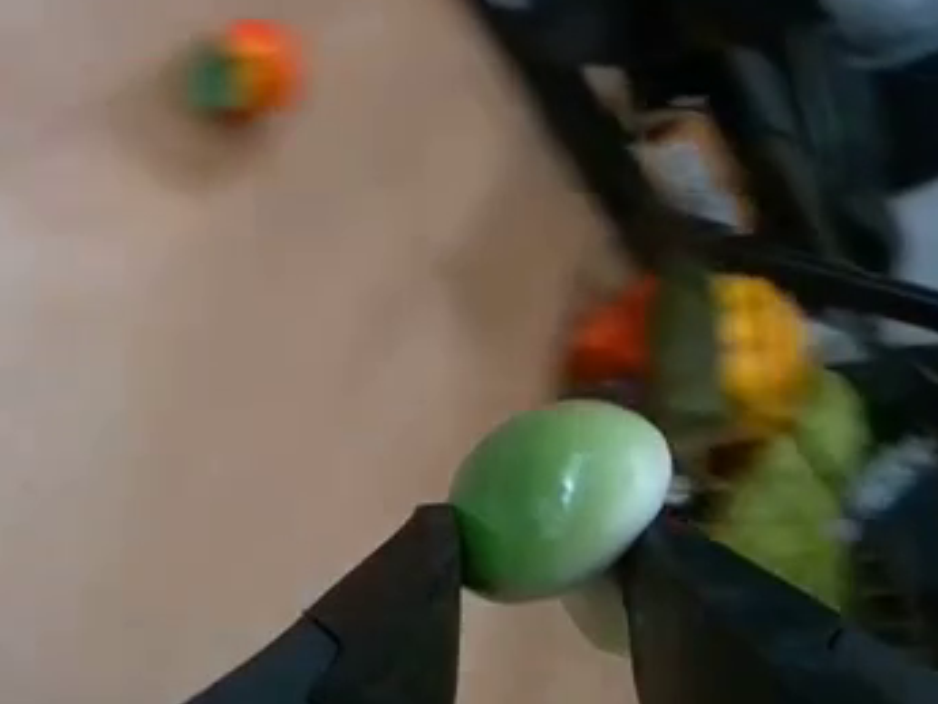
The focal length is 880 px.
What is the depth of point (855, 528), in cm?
61.2
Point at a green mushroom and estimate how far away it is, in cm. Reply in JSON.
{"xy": [564, 477], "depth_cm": 10.1}
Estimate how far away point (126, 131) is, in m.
0.278
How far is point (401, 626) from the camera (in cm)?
7.4
